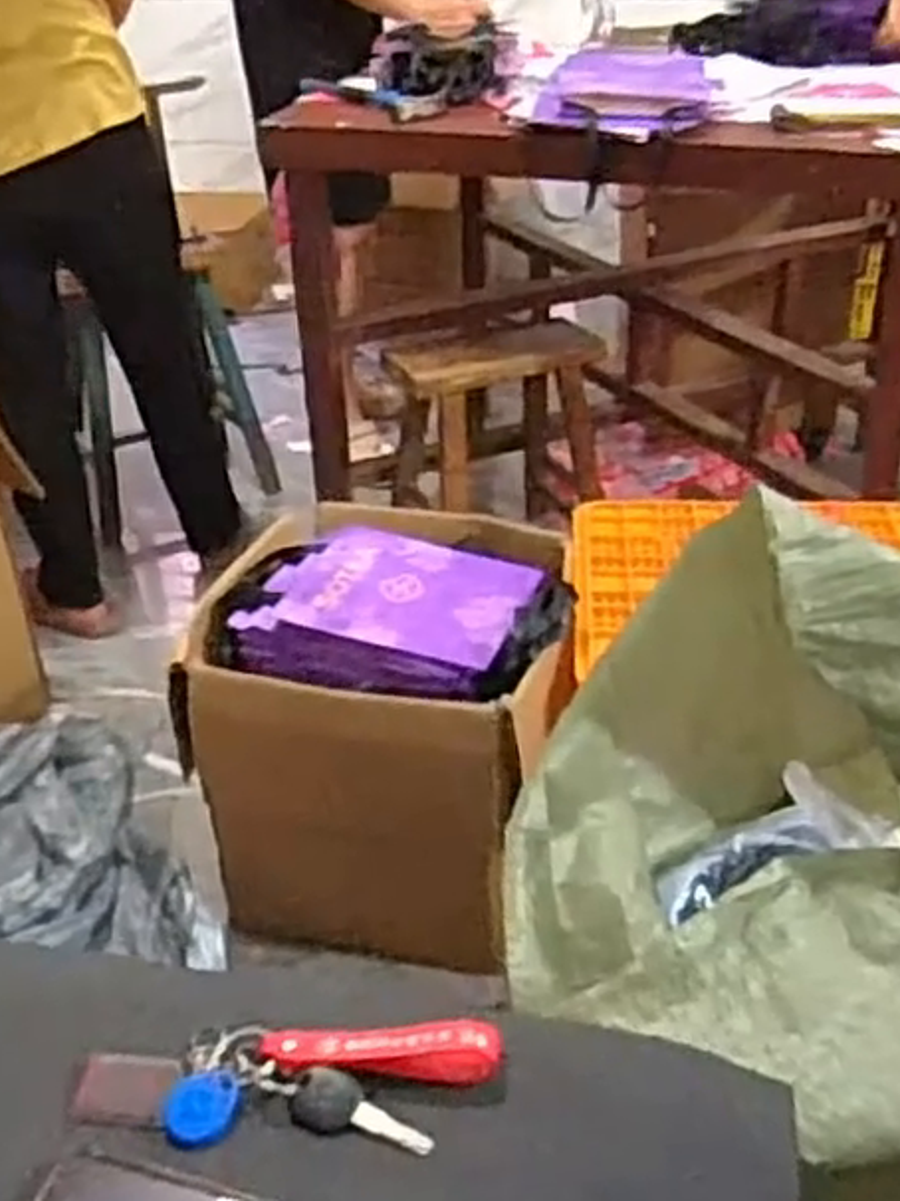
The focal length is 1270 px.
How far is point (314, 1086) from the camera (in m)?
0.536
